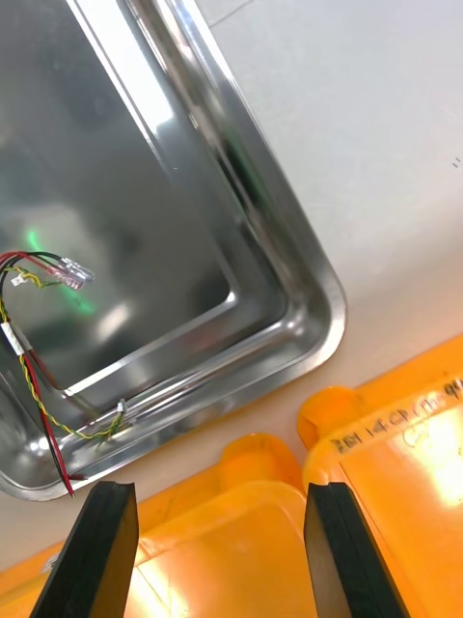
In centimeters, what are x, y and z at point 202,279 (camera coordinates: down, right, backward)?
(-1.9, -1.4, -24.6)

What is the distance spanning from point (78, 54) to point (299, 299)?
0.198 meters

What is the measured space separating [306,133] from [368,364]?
15.3cm

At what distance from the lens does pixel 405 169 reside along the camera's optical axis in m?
0.230

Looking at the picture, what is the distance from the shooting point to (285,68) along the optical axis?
0.725 ft

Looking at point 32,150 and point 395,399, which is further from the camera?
point 32,150

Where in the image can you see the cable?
[28,376]

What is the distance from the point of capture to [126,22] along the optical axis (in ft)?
0.720

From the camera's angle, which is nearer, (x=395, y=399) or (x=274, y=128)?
(x=395, y=399)

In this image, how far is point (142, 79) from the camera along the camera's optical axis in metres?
0.225

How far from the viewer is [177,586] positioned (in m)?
0.290

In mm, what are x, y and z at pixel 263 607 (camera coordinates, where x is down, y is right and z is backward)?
(231, 31, -290)

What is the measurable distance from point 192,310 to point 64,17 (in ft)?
0.619

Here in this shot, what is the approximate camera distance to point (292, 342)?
237mm

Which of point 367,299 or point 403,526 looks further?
point 403,526

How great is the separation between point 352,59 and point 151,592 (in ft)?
1.296

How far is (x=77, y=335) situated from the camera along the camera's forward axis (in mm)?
257

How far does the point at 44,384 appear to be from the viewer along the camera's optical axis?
0.265 m
